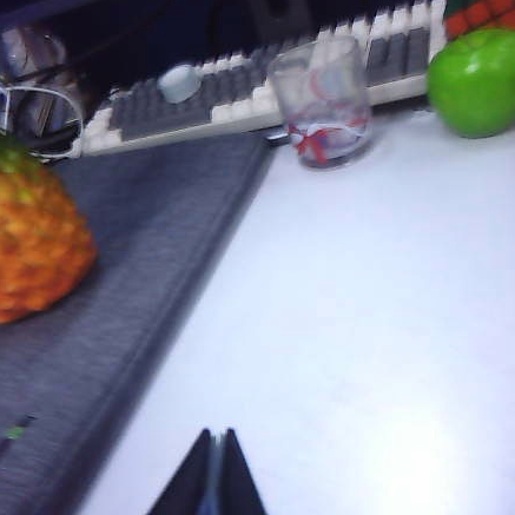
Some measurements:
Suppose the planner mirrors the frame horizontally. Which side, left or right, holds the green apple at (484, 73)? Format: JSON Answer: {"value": "left"}
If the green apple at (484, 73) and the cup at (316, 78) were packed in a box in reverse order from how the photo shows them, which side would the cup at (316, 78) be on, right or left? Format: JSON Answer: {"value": "right"}
